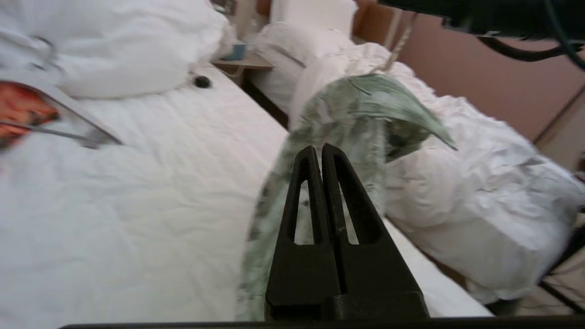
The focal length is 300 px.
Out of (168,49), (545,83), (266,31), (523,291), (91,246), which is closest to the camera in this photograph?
(91,246)

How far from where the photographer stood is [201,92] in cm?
101.0

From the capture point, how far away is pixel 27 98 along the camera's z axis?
0.649 meters

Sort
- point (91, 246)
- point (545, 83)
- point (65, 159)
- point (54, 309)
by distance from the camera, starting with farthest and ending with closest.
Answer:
point (545, 83)
point (65, 159)
point (91, 246)
point (54, 309)

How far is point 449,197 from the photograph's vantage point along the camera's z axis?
1031 millimetres

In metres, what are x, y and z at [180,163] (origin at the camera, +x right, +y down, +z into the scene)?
(-0.260, -0.013, 0.687)

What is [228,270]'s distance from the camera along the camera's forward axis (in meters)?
0.502

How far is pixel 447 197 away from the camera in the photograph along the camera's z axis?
1.033 metres

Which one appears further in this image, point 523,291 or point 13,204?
point 523,291

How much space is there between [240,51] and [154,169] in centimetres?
118.4

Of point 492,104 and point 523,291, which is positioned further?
point 492,104

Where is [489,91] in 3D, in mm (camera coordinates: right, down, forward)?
(1583, -619, 2328)

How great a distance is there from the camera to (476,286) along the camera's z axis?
1.088 metres

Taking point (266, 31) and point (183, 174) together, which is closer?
point (183, 174)

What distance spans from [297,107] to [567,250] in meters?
1.266

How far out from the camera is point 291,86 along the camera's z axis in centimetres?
165.2

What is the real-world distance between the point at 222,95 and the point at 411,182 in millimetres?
768

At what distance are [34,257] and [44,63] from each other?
498mm

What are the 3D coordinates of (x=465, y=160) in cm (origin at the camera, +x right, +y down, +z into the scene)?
(63.6, -3.2, 106.7)

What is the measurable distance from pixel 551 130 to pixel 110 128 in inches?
120.90

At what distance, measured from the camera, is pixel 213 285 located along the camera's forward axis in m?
0.472

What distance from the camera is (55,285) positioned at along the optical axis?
0.402 m

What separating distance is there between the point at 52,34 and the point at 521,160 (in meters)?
1.695
